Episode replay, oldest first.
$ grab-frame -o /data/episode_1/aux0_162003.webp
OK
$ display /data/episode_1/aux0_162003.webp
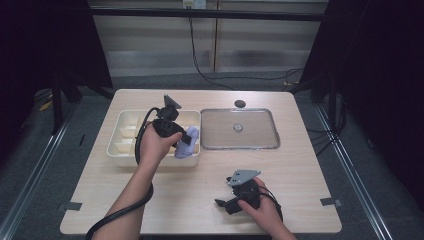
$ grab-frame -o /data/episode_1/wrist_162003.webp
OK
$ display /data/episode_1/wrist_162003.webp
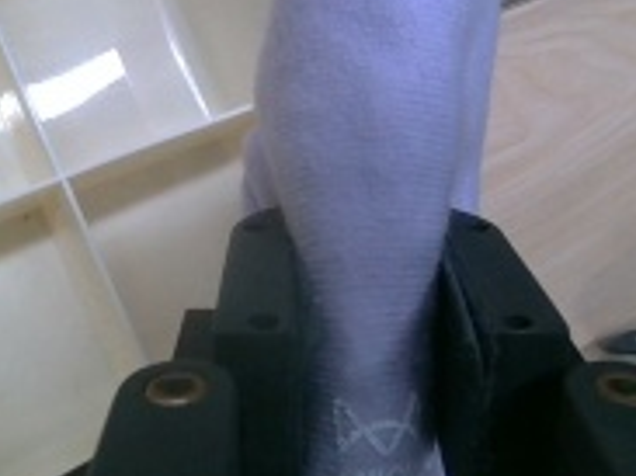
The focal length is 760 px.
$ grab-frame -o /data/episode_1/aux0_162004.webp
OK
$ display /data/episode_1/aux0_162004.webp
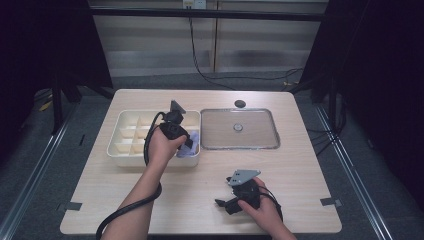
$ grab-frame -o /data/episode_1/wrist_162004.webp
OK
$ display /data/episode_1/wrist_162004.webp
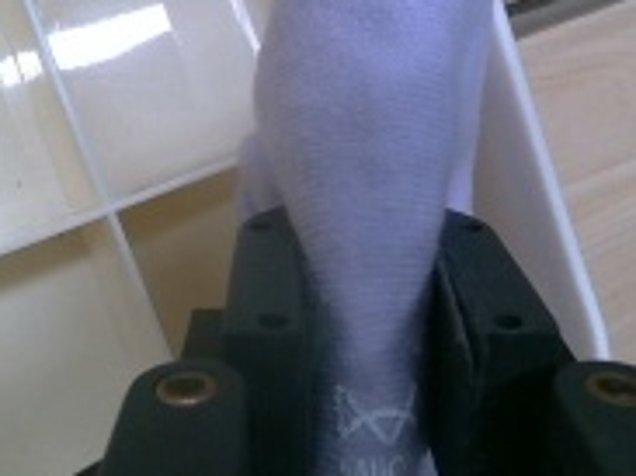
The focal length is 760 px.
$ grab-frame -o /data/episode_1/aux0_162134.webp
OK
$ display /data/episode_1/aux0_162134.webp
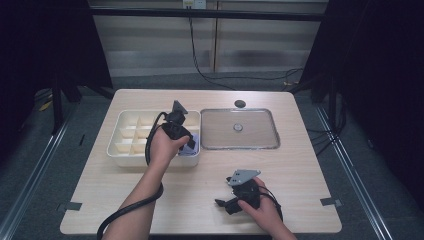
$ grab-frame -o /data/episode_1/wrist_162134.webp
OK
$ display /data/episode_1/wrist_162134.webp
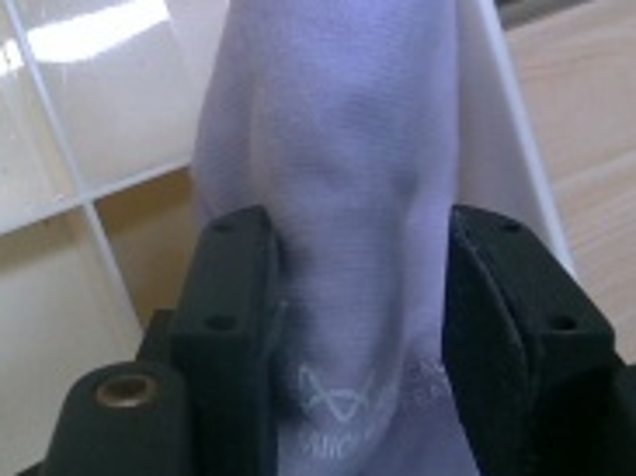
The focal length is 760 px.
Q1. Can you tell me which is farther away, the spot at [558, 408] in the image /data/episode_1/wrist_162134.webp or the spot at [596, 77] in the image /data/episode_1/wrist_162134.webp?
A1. spot at [596, 77] in the image /data/episode_1/wrist_162134.webp

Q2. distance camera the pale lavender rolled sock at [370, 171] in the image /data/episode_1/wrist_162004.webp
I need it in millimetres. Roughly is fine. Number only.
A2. 85

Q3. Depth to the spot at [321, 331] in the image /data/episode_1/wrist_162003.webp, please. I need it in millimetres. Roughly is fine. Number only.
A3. 89

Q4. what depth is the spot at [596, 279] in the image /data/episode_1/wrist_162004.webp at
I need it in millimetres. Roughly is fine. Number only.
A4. 218

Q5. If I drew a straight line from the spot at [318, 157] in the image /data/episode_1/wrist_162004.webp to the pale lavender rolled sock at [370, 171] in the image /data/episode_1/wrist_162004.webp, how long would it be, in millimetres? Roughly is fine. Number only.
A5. 6

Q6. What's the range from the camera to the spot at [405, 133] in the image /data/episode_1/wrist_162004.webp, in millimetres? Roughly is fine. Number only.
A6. 84

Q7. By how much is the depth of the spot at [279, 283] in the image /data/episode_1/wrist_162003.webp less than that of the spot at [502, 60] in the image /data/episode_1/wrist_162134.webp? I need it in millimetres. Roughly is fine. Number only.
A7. 22

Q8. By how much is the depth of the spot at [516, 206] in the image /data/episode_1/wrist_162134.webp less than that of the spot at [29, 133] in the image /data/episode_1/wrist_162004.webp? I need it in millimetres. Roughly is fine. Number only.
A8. 54

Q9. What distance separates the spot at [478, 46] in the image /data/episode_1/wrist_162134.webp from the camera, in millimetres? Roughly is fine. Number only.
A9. 99

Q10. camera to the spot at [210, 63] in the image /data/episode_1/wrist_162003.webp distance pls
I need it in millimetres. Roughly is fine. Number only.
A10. 210

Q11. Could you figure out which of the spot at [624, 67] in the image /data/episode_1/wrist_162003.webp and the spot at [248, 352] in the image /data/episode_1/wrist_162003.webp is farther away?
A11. spot at [624, 67] in the image /data/episode_1/wrist_162003.webp

